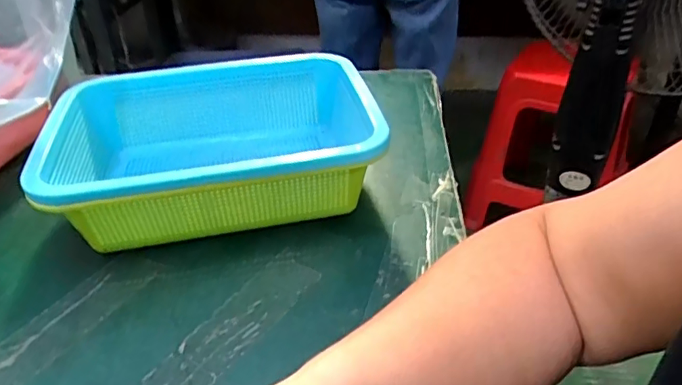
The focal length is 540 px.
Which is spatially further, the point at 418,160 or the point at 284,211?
the point at 418,160

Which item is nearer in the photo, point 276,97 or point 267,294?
point 267,294

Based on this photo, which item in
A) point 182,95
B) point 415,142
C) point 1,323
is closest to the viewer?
point 1,323

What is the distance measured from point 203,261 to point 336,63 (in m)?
0.22

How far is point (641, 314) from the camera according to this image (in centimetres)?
26.5

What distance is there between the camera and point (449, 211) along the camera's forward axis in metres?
0.46

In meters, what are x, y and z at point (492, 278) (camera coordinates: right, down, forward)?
(0.084, 0.047, 0.297)

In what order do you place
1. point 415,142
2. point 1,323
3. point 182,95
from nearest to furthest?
point 1,323
point 182,95
point 415,142

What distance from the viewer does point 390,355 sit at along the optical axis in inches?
9.77

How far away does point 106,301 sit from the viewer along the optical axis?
0.39 metres

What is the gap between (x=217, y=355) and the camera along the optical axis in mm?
349

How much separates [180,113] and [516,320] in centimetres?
37.4

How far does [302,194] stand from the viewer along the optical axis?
16.36 inches

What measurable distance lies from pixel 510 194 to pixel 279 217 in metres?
1.16

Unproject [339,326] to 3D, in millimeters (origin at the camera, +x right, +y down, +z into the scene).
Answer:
(-1, 94, 376)

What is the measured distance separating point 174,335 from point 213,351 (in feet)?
0.11

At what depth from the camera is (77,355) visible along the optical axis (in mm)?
352

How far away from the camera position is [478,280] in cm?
29.5

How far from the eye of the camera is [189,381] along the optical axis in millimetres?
334

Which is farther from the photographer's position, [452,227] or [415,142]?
[415,142]

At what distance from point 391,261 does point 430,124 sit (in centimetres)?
21.3

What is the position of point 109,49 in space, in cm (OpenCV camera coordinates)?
(-71.5, -44.1, 166.0)

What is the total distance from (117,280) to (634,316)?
0.34 m
